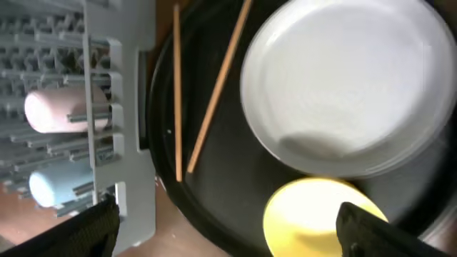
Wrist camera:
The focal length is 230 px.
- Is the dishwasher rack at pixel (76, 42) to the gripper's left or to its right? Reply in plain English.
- In this image, the dishwasher rack at pixel (76, 42) sits on the gripper's left.
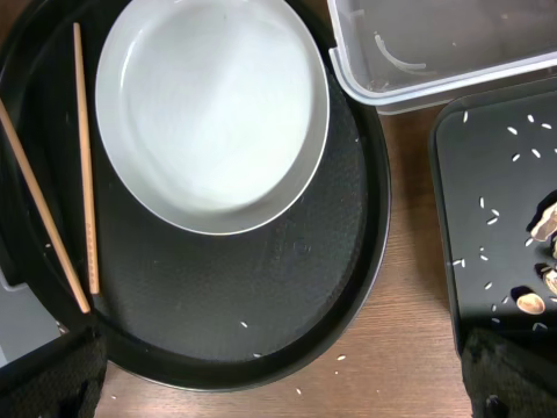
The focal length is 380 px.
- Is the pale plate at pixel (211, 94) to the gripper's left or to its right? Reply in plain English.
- In this image, the pale plate at pixel (211, 94) sits on the gripper's left.
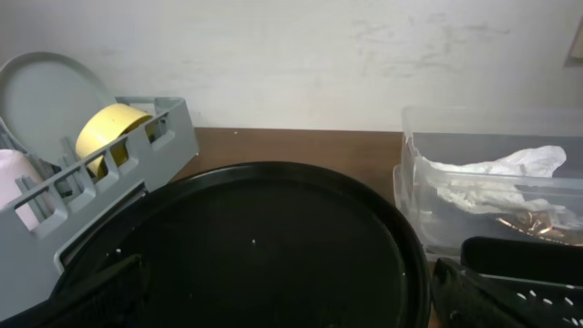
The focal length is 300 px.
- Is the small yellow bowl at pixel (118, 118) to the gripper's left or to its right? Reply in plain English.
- In this image, the small yellow bowl at pixel (118, 118) sits on the gripper's left.
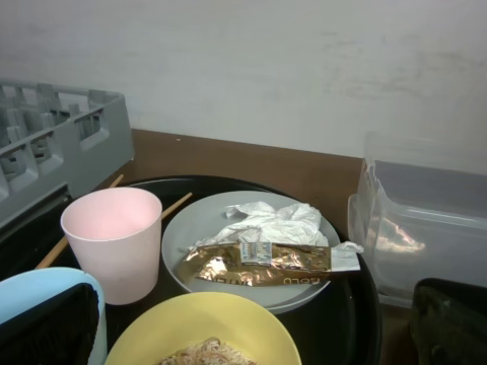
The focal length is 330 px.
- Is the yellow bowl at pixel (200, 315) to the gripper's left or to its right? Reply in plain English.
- In this image, the yellow bowl at pixel (200, 315) sits on the gripper's left.
